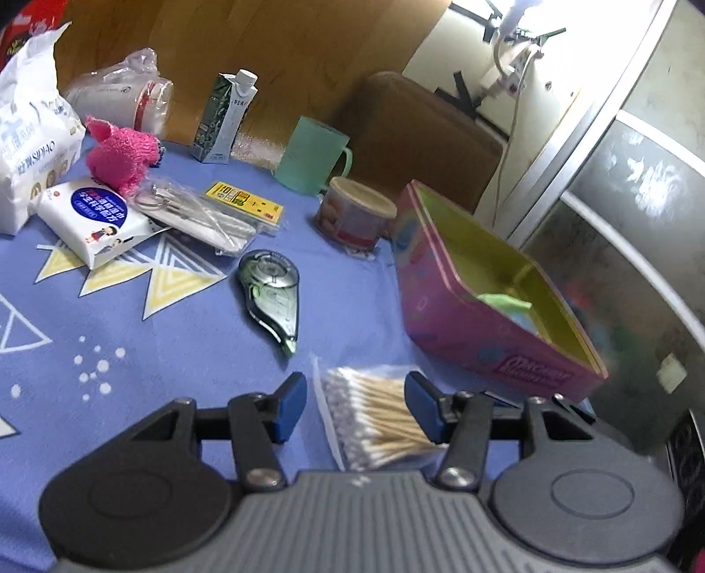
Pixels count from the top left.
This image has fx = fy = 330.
Depth estimate for the surface at (604,291), please. Reply in plain English. -> Close to 54.3 centimeters.
How far is the pink knitted toy from me, looking through this camera? Reply in plain English. -> About 18.7 centimeters.
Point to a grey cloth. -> I don't see a grey cloth.
Of the two, the surface at (313,270) and the carton seen at (225,119), which is closest to the camera? Reply in plain English. -> The surface at (313,270), by the look of it.
Which is farther from the spot the photo was taken from, the surface at (563,337) or the surface at (218,208)? Reply in plain English. -> The surface at (563,337), it's more distant.
